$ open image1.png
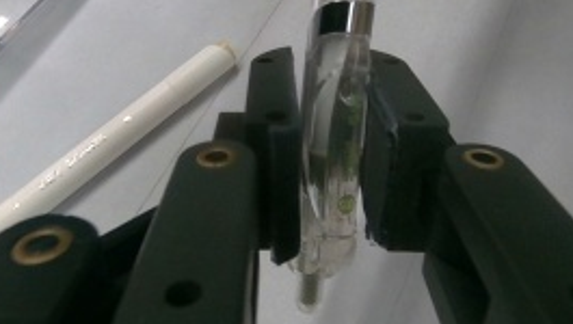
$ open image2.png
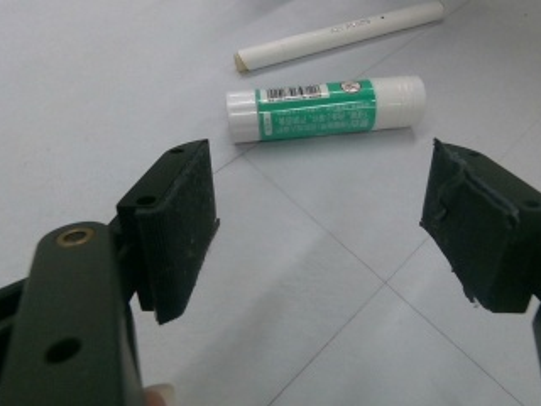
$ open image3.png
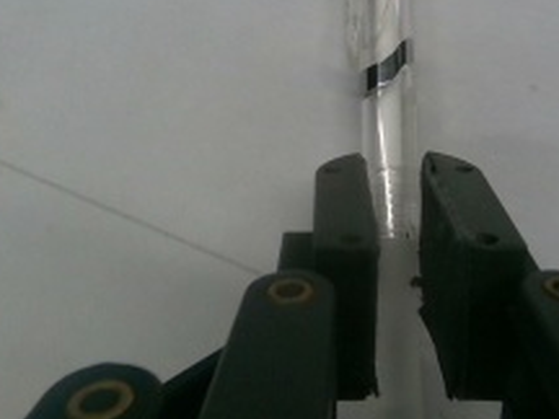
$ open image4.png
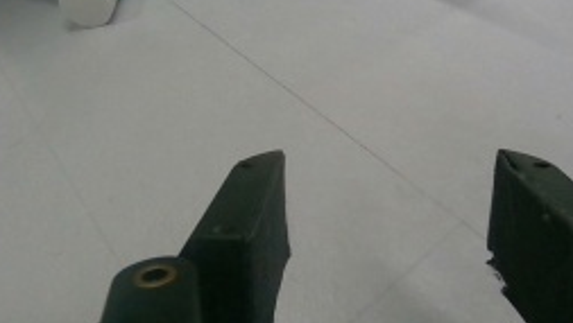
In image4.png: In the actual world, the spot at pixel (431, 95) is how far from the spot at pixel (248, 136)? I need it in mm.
76
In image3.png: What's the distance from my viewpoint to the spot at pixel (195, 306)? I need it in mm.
128
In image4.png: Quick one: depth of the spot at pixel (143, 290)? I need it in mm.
66
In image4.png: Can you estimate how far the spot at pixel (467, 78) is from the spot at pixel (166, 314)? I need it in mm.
171
